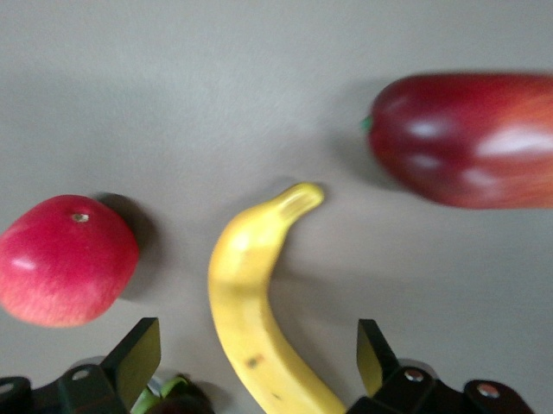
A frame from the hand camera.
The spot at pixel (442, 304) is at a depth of 215 millimetres.
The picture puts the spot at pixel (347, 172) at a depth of 207 millimetres.
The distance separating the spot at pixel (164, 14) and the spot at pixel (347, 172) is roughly 148 millimetres.
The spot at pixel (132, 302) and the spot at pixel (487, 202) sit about 242 millimetres from each other.
